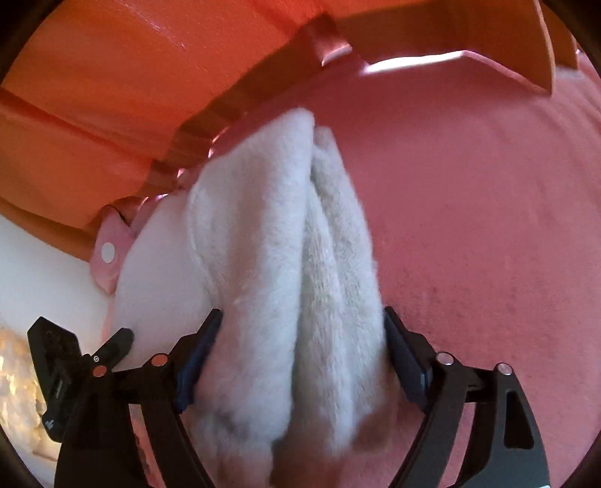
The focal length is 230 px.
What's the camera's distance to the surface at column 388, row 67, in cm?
18.7 cm
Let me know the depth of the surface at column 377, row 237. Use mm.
129 mm
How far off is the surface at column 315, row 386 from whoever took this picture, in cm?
8.1 cm
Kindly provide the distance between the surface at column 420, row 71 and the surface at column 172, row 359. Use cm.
29.2 cm
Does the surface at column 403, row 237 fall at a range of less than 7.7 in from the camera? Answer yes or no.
yes
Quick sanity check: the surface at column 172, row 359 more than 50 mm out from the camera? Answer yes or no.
yes
